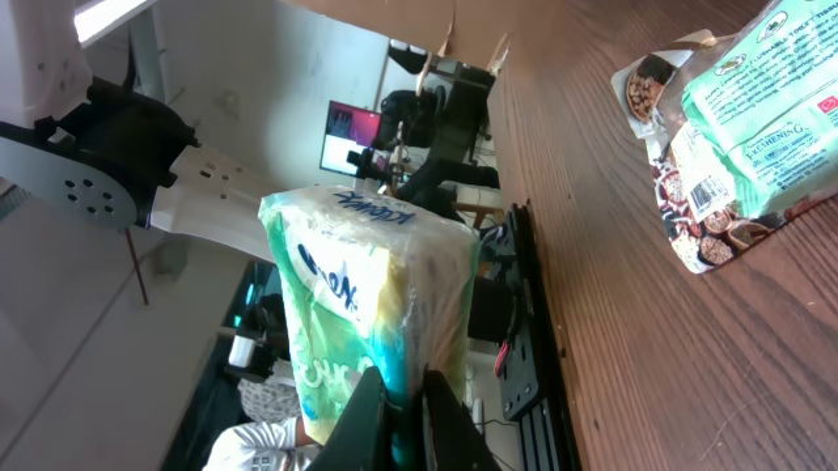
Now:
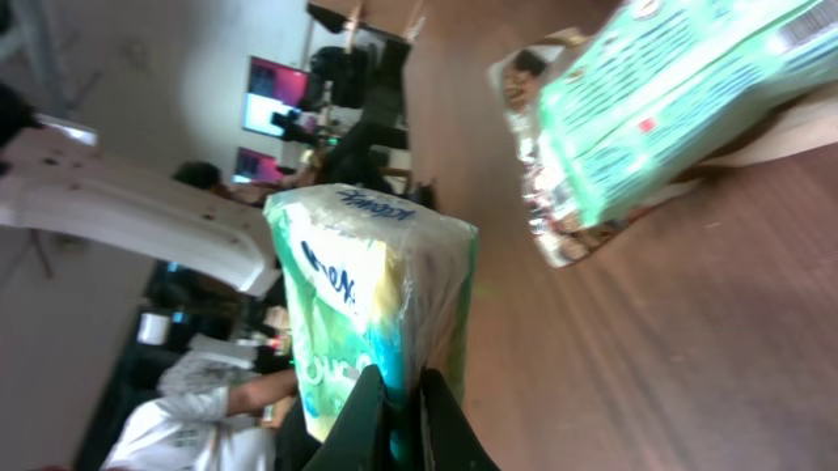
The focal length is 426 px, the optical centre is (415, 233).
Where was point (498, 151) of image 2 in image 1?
[606, 165]
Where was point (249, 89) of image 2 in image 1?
[327, 131]
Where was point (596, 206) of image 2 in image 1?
[763, 194]
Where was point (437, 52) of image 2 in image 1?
[525, 81]
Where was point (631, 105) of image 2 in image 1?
[808, 85]
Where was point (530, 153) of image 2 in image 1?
[658, 158]
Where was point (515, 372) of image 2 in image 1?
[645, 388]
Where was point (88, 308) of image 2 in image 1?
[175, 333]
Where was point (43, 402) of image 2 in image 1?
[133, 419]
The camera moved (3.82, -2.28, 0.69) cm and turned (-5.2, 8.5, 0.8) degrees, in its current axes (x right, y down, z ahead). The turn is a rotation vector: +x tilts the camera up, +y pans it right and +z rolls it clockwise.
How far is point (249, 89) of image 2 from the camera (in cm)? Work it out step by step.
Match in image 1: (327, 131)
Lens distortion: small
Without the rotation = (327, 131) rotated by (5.2, -8.5, -0.8) degrees = (253, 85)
Shift in x = 253 − 249 = 4 px, too small to triangulate
Depth by eye ≈ 388.5 cm
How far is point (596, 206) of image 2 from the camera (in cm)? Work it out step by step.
Match in image 1: (763, 194)
Lens distortion: small
Without the rotation = (763, 194) rotated by (5.2, -8.5, -0.8) degrees = (671, 156)
Shift in x = 671 − 596 = 75 px
Pixels from centre = 671 − 415 = 256 px
Depth = (focal length × move right − pixels from centre × move ahead) ÷ shift = (426 × 3.82 − 256 × 0.69) ÷ 75 = (1627.32 − 176.64) ÷ 75 = 1450.68 ÷ 75 = 19.3 cm
